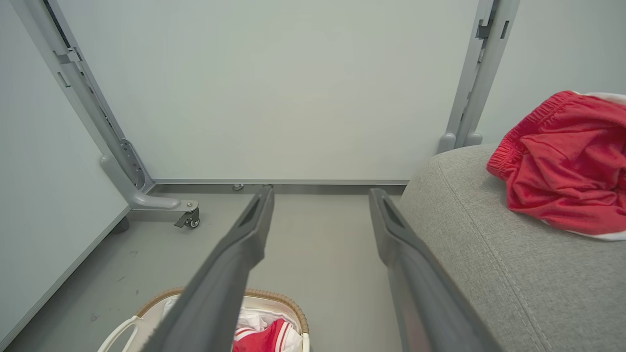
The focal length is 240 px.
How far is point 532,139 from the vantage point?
254mm

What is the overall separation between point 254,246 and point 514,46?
72.0cm

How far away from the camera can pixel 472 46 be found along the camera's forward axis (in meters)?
0.532

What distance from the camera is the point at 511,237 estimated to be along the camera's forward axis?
0.246 metres

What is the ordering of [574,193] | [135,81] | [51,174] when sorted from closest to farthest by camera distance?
[574,193] < [51,174] < [135,81]

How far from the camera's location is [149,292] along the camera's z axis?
588 millimetres

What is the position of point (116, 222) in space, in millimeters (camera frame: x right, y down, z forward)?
(-574, 138, 686)

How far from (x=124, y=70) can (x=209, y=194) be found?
45.9 centimetres

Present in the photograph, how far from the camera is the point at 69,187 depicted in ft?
1.826

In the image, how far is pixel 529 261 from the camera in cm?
22.2

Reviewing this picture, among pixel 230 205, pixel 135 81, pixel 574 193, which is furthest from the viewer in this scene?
pixel 230 205

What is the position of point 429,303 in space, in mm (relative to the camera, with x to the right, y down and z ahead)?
(30, 33, 60)

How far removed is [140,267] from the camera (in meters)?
0.649

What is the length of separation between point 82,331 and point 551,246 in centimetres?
86.4

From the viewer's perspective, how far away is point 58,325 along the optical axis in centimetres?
52.7

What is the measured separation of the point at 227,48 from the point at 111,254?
68.1 cm

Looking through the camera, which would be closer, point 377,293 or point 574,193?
point 574,193

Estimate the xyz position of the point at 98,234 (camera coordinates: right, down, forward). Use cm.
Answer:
(-58.1, 16.2, 63.0)

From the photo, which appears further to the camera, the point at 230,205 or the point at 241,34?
the point at 230,205

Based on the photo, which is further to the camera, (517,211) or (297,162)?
(297,162)

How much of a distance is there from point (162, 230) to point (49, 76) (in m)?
0.487

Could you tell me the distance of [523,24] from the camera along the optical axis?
0.495 meters

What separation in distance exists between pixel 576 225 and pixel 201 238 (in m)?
0.787
